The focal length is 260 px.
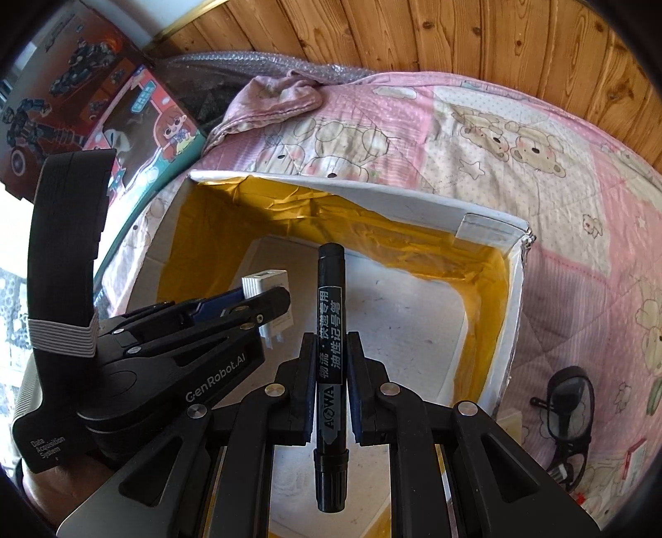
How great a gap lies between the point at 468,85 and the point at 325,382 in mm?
390

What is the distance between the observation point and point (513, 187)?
0.674 feet

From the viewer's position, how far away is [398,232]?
0.148 meters

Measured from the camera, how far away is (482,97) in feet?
0.771

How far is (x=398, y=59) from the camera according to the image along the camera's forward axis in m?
0.267

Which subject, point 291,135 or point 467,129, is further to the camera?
point 291,135

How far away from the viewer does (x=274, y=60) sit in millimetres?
308

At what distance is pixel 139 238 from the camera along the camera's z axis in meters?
0.304

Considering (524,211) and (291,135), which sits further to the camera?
(291,135)

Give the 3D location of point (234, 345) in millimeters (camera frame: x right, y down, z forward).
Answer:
(-34, 26, 87)

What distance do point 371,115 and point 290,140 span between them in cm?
11.6

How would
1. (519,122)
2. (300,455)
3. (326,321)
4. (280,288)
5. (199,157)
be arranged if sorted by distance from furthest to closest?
(199,157), (519,122), (300,455), (280,288), (326,321)

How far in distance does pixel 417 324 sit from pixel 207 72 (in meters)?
0.548

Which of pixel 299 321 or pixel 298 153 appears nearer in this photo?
pixel 299 321

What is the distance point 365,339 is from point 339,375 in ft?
0.358

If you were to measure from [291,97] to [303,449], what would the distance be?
43.8cm

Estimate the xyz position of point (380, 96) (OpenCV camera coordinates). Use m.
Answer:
(0.075, -0.253, 0.293)

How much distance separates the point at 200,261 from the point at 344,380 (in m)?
0.166

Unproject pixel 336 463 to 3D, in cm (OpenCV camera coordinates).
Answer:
(0.4, 8.3, 8.9)

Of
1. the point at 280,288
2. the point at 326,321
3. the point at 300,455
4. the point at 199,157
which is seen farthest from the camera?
the point at 199,157

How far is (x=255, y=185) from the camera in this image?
151 millimetres

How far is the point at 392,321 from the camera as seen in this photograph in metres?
0.208

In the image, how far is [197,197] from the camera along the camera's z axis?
17.8 cm
